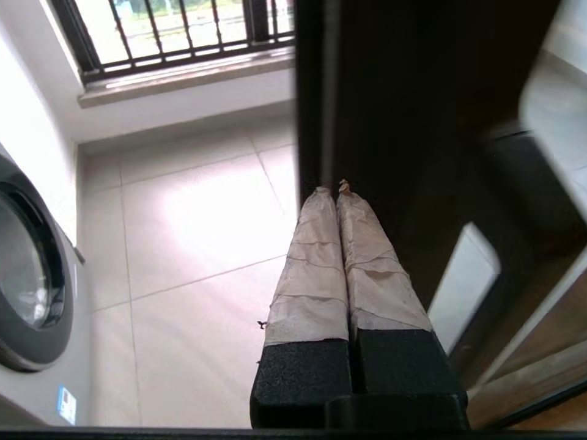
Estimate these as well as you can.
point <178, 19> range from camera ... 193 cm.
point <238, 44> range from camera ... 210 cm.
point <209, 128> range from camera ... 210 cm.
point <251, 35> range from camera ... 208 cm.
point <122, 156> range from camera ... 196 cm.
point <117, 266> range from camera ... 156 cm.
